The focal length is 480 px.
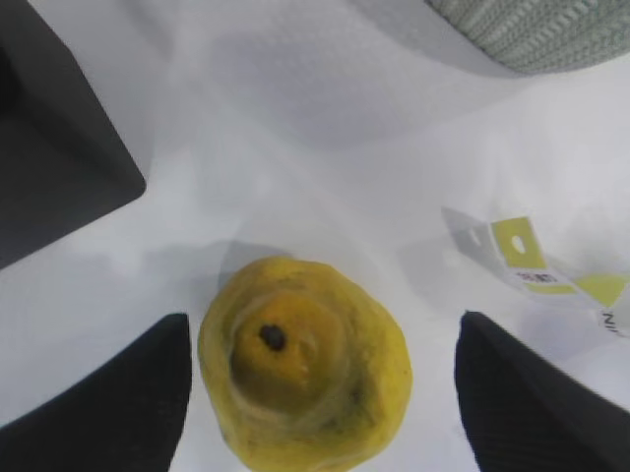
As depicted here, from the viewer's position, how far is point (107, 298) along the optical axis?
0.190 m

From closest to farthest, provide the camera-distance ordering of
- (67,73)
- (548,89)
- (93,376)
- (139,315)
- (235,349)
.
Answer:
(93,376)
(235,349)
(67,73)
(139,315)
(548,89)

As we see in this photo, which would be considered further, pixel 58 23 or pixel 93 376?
pixel 58 23

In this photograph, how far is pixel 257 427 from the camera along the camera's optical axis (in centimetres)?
13.2

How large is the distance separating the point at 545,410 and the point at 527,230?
111 mm

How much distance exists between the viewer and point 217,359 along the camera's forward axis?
141 millimetres

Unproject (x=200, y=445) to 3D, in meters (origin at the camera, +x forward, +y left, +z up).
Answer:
(0.187, 0.044, -0.086)

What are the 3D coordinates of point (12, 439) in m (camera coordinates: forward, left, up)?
(0.068, 0.042, -0.031)

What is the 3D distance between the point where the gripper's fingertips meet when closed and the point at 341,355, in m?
0.004

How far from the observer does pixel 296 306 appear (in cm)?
11.7

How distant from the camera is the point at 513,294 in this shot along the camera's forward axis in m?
0.207

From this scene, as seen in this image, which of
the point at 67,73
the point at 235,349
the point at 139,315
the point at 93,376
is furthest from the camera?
the point at 139,315

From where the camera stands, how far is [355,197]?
20.5 cm

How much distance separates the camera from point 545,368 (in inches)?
3.54

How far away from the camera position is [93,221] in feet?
0.631

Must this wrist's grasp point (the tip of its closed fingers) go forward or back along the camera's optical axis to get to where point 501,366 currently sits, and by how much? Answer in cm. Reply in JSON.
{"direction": "back", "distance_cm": 2.6}

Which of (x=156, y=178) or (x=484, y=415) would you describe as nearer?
(x=484, y=415)

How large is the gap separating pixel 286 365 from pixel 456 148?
0.138m

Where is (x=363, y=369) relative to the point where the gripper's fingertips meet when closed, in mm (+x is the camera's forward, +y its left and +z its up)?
(17, -11, -7)

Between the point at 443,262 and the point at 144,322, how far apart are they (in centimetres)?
12.4

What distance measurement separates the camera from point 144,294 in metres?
0.192

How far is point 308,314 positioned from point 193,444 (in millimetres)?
104

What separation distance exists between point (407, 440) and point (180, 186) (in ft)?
0.449

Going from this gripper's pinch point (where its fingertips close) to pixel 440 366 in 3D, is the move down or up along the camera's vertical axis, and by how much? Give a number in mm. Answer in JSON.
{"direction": "down", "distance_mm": 25}

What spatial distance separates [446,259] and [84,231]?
148 mm

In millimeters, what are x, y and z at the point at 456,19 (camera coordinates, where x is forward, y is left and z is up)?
(211, -61, 87)

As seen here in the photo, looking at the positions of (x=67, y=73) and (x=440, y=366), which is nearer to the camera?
(x=67, y=73)
